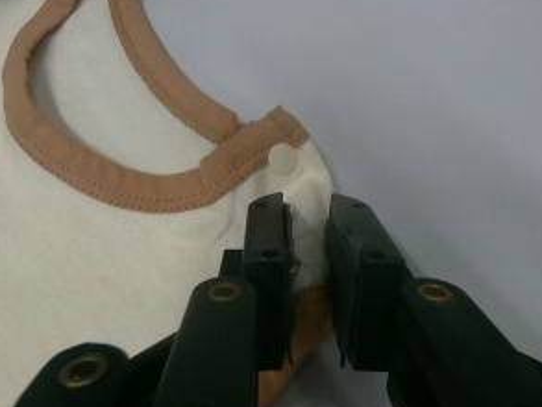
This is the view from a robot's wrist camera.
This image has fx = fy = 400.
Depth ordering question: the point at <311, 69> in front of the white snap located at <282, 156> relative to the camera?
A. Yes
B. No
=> B
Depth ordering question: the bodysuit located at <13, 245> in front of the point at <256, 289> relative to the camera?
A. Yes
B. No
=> B
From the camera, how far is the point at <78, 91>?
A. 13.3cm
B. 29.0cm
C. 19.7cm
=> A
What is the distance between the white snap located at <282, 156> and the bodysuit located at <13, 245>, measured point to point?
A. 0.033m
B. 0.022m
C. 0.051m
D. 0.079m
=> D
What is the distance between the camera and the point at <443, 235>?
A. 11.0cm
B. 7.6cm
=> A
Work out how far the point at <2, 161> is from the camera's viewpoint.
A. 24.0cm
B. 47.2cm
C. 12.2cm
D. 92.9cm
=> C
